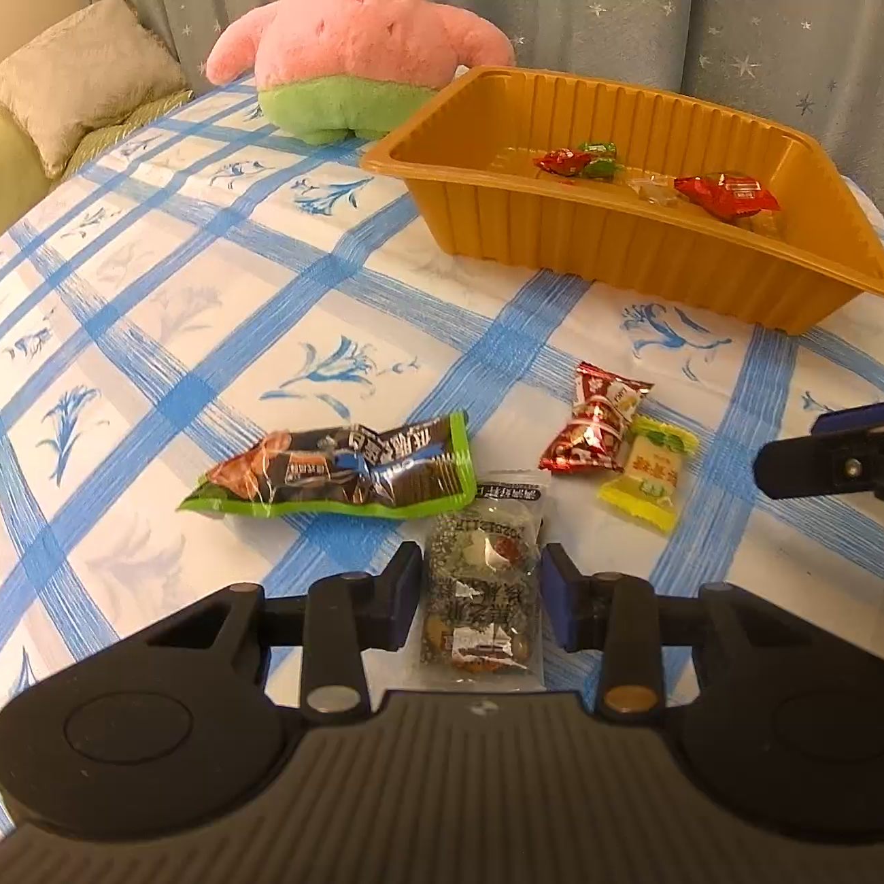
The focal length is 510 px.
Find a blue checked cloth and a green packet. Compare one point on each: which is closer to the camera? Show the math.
Blue checked cloth: pixel (222, 283), depth ≈ 27.0 cm
Green packet: pixel (415, 470), depth ≈ 17.0 cm
Comparison: 17.0 < 27.0
Closer: green packet
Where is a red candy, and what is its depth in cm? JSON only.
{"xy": [604, 400], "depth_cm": 20.1}
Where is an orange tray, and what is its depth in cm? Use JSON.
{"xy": [785, 268], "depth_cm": 19.7}
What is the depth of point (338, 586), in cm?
9.5
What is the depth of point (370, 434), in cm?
18.0
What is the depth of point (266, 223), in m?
0.302
